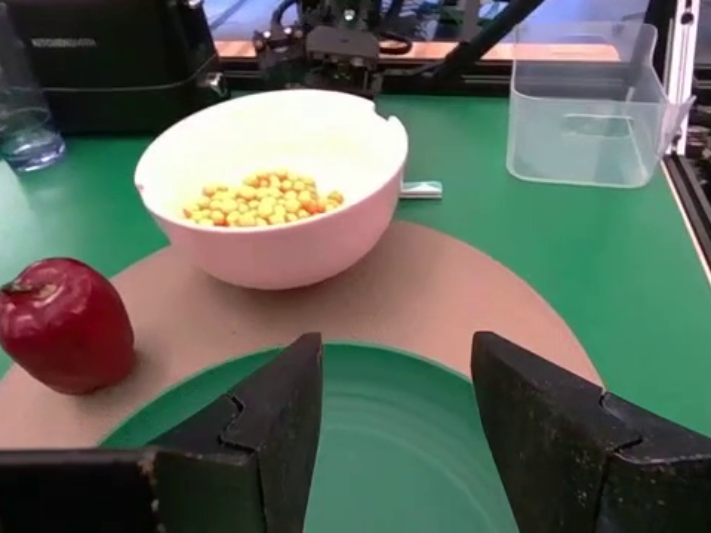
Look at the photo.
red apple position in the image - (64, 322)
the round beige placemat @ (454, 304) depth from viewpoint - 13.4 inches.
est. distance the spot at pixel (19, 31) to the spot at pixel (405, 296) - 19.2 inches.
